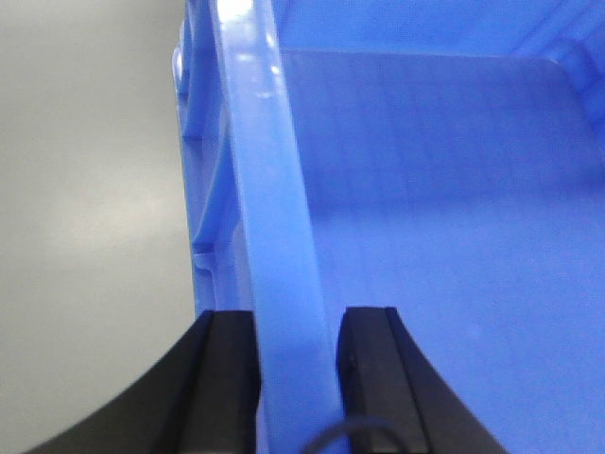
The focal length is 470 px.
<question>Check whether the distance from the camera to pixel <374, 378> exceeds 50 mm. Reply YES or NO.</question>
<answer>YES</answer>
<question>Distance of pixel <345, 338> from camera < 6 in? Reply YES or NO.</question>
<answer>YES</answer>
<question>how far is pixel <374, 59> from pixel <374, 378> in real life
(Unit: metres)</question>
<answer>0.293 m</answer>
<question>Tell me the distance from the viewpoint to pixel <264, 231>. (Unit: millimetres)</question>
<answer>108 mm</answer>
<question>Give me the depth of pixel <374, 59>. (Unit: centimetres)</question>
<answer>33.6 cm</answer>
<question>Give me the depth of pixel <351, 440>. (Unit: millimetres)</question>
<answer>84 mm</answer>
